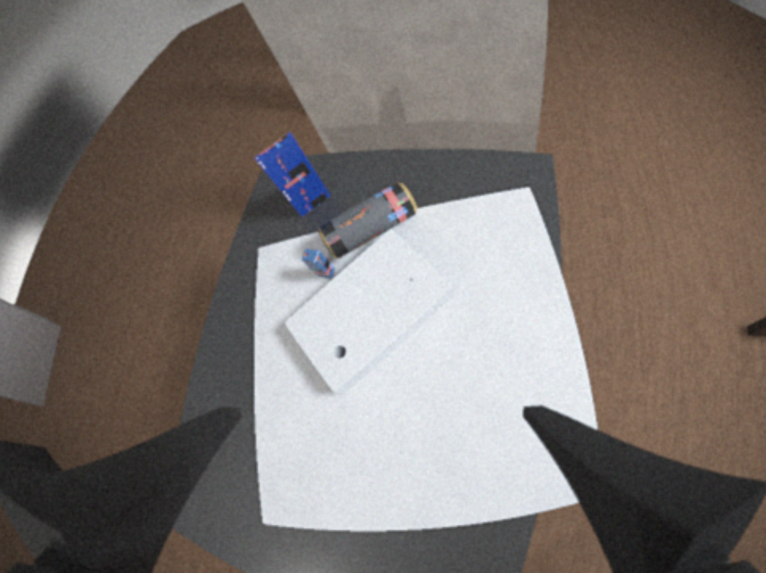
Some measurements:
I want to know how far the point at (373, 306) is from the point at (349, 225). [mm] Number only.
114
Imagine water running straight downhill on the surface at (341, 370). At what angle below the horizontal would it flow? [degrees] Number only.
1
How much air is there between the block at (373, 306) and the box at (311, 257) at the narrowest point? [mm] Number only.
22
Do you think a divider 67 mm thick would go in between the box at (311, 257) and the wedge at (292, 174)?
yes
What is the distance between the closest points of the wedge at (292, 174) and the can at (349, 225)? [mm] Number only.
74
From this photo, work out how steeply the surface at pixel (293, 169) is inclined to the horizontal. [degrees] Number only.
90
